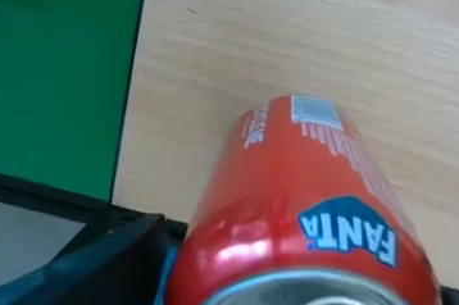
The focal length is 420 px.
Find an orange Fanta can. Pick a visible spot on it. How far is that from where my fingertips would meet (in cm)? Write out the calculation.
Where the fingertips would meet: pixel (321, 233), depth ≈ 11.0 cm
Orange Fanta can: pixel (299, 265), depth ≈ 8.3 cm
Ahead = object depth - fingertip depth = 8.3 - 11.0 = -2.7 cm
Right of the fingertips ≈ -0.7 cm
Down from the fingertips ≈ 0.2 cm
Total distance = √(ahead² + right² + down²) = √((-2.7)² + (-0.7)² + 0.2²) = 2.8 cm
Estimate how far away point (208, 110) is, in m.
0.19
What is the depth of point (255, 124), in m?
0.16
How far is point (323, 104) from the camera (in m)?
0.18
